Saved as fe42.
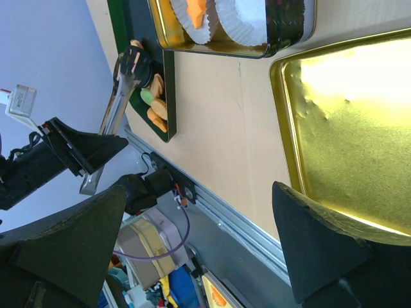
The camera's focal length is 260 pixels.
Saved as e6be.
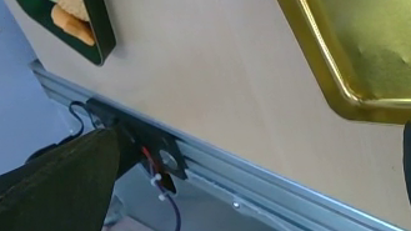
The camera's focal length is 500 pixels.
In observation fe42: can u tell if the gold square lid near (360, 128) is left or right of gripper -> Right.
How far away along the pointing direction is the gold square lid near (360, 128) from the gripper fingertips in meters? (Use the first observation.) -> ~0.070 metres.
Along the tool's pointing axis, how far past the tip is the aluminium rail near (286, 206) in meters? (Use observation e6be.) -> ~0.118 metres.
